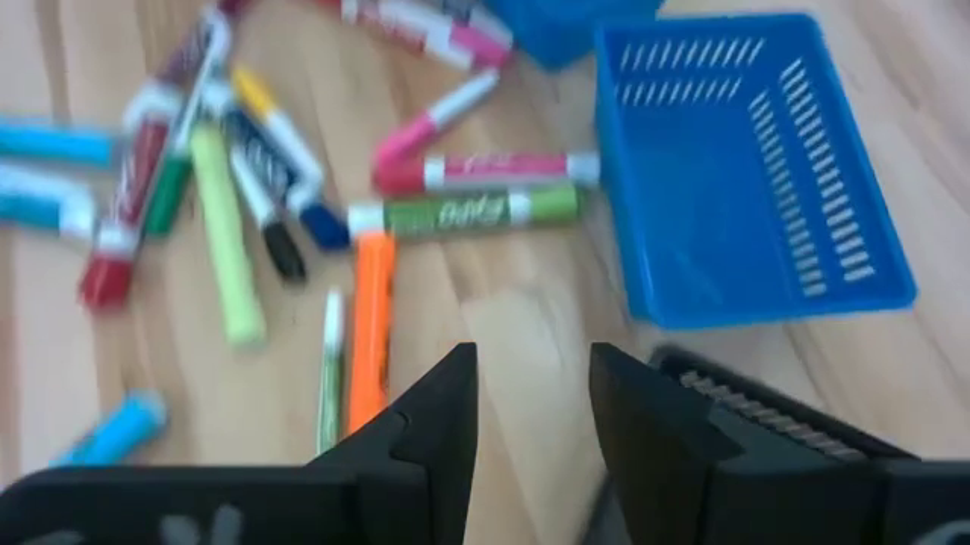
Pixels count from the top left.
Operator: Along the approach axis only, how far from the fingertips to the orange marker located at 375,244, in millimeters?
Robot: 139
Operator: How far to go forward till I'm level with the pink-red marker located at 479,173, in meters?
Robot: 0.164
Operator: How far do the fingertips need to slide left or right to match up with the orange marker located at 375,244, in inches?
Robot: 2.6 left
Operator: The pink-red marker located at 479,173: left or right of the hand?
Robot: left
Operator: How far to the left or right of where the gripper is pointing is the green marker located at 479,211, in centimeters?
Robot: 1.5 left
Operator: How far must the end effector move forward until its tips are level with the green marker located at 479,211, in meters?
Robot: 0.152
